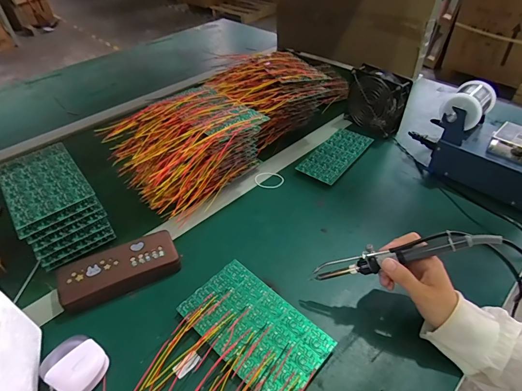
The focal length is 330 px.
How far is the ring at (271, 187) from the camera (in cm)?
62.6
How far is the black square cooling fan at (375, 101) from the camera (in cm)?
70.3
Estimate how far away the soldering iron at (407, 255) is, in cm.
38.3
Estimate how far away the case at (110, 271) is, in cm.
46.4
